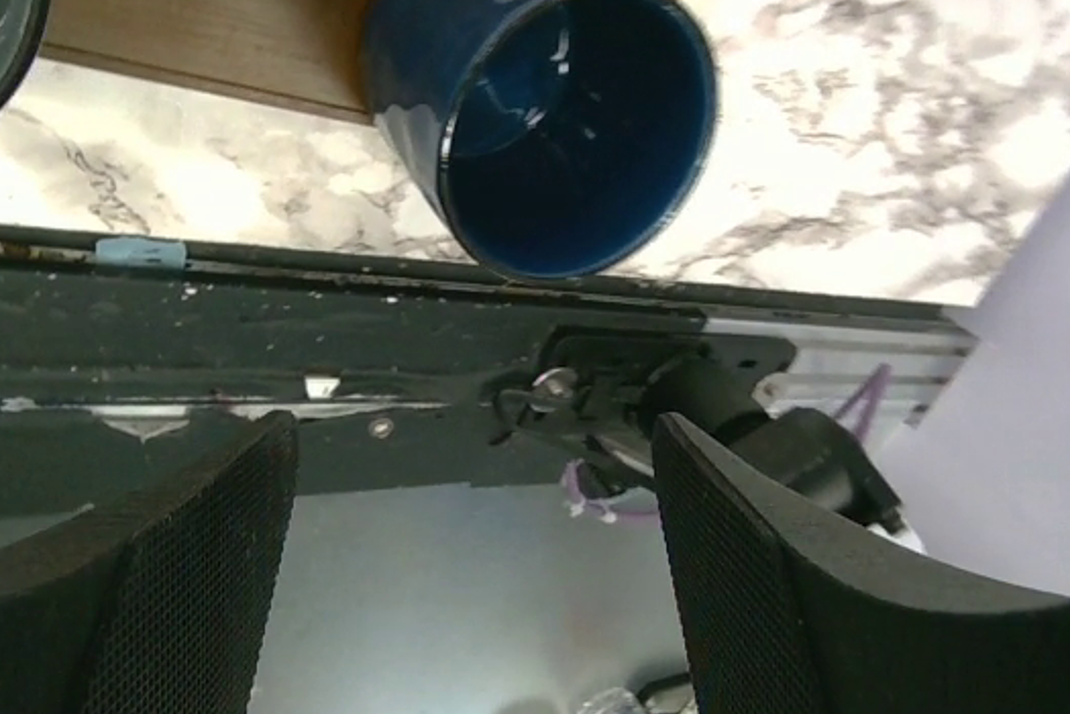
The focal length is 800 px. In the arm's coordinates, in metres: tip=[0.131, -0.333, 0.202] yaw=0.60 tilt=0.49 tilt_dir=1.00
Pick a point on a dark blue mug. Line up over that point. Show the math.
Dark blue mug: pixel (541, 82)
Spot straight below the gripper: (270, 95)
Gap right in the image ≈ 0.094 m
Gap up in the image ≈ -0.009 m
Image right, in the arm's axes = (cos(yaw), sin(yaw)) = (cos(0.60), sin(0.60)) = (0.825, 0.565)
Image up, in the arm's axes = (-sin(yaw), cos(yaw)) = (-0.565, 0.825)
Move = gap right × image right + gap up × image up = 0.094 × (0.825, 0.565) + (-0.009) × (-0.565, 0.825) = (0.083, 0.046) m
Goal = tip + move = (0.131, -0.333) + (0.083, 0.046) = (0.214, -0.287) m
Length of the move = √(0.083² + 0.046²) = 0.095 m
Already lined up (within 0.02 m)? 0.095 ≥ 0.02, so no
